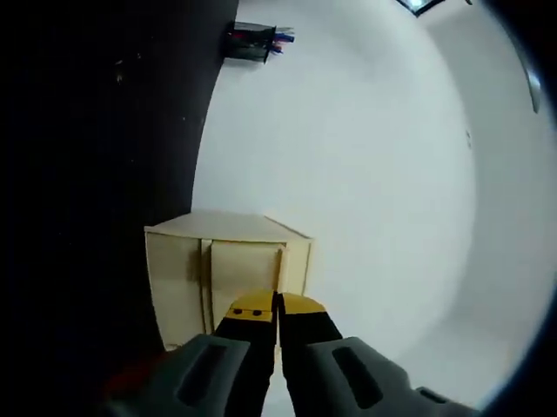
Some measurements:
Between the surface at column 358, row 152 and the surface at column 268, row 114, the more distant from the lens is the surface at column 358, row 152.
Of the surface at column 204, row 147 and the surface at column 402, row 213, the shallower in depth is the surface at column 204, row 147.
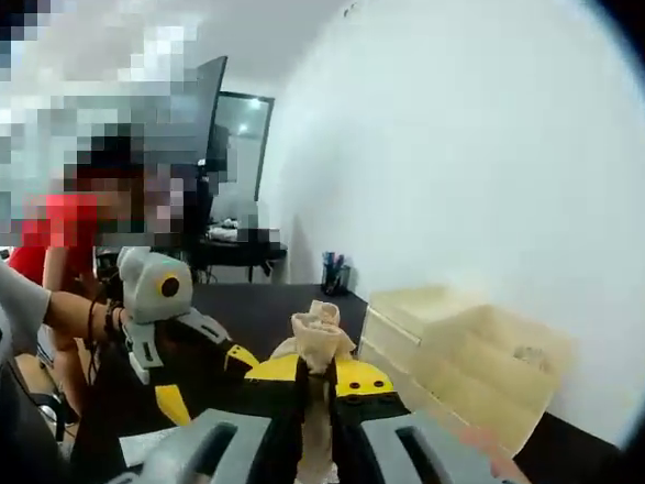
Between the surface at column 189, row 307 and the surface at column 365, row 94, the more distant from the lens is the surface at column 365, row 94.
Of the surface at column 253, row 249 and the surface at column 399, row 172, the shallower in depth is the surface at column 399, row 172.
